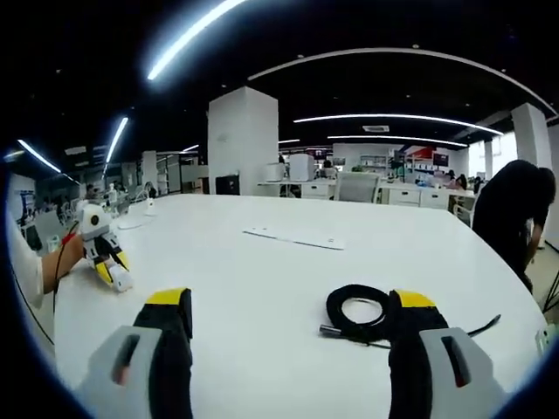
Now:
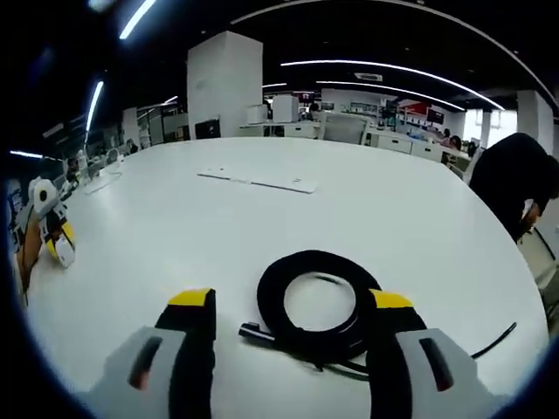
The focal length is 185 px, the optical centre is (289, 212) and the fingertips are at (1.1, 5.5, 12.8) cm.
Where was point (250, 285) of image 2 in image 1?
[316, 308]
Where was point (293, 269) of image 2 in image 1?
[343, 295]
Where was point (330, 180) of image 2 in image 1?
[354, 238]
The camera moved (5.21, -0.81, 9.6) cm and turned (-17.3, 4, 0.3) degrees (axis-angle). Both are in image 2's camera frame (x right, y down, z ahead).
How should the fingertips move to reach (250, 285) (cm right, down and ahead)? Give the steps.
Match in image 1: (316, 308)
Lens distortion: too large to triangulate
Estimated depth ≈ 14.1 cm
Right of the camera ≈ -3.2 cm
Down from the camera ≈ 6.0 cm
From the fingertips = (right, down, depth) - fingertips = (-3.2, 6.0, 14.1) - (1.1, 5.5, 12.8) = (-4.3, 0.5, 1.3) cm
If I closed now, would that point be between the fingertips? maybe
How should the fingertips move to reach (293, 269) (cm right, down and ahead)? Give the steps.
Match in image 1: (343, 295)
Lens distortion: too large to triangulate
Estimated depth ≈ 14.4 cm
Right of the camera ≈ 0.4 cm
Down from the camera ≈ 4.6 cm
From the fingertips = (right, down, depth) - fingertips = (0.4, 4.6, 14.4) - (1.1, 5.5, 12.8) = (-0.7, -0.9, 1.6) cm
If I closed now, would that point be between the fingertips? no
